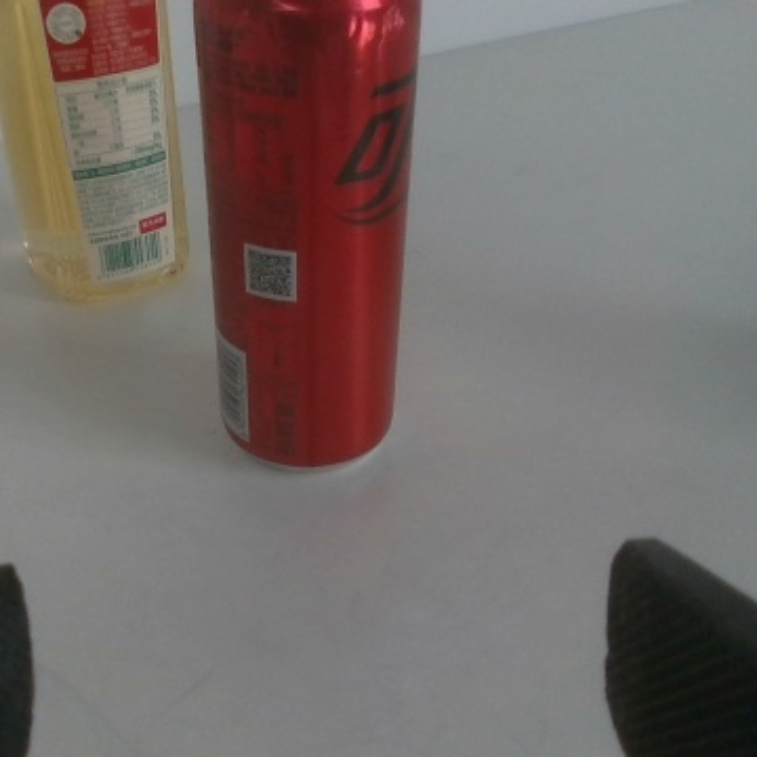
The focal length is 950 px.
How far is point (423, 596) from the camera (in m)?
0.257
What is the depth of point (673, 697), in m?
0.100
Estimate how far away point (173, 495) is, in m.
0.291
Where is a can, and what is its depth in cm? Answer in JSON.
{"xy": [308, 62], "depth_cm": 21.5}
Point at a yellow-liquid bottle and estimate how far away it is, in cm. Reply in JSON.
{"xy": [78, 53], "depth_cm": 31.7}
